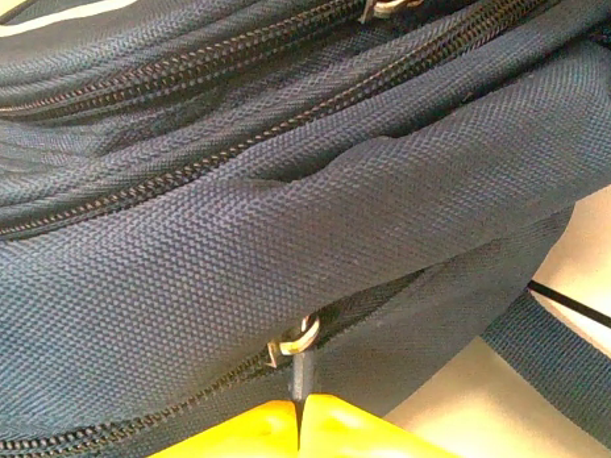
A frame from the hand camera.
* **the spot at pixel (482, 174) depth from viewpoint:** 117 mm.
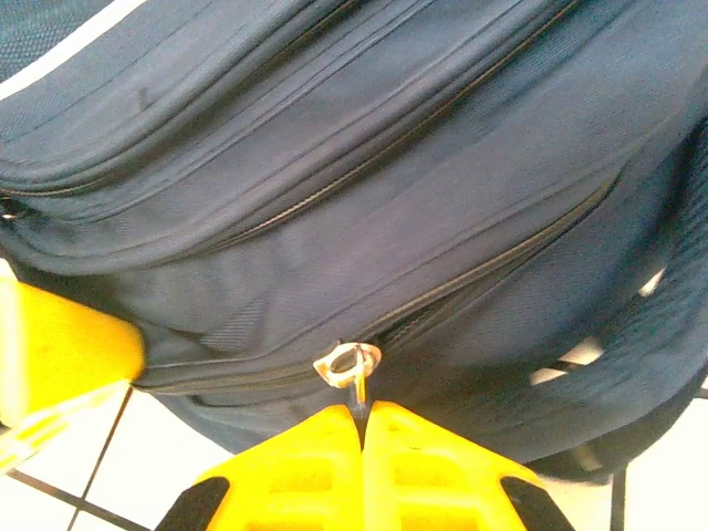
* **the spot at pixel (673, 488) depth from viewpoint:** 135 mm.
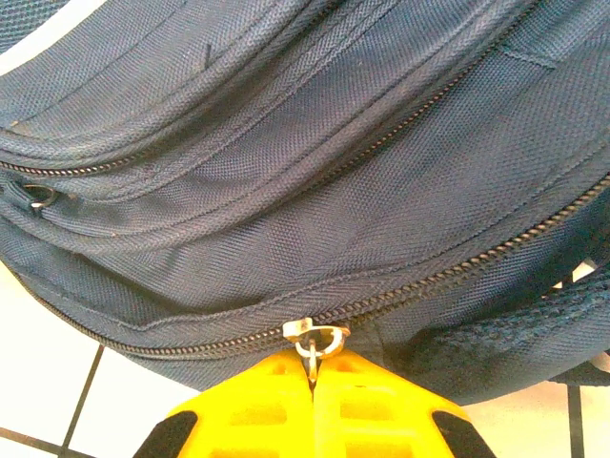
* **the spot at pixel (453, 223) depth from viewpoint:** 77 mm.
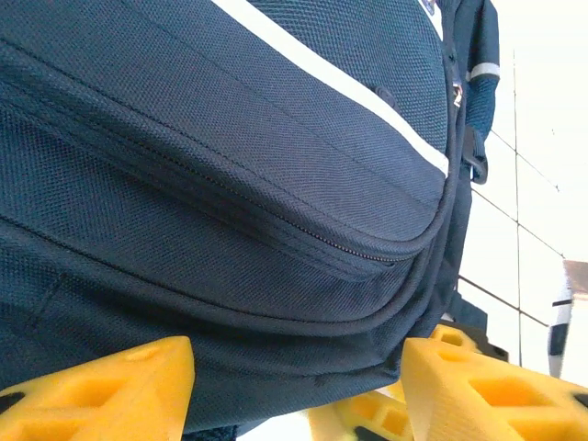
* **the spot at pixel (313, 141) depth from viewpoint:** 119 mm.
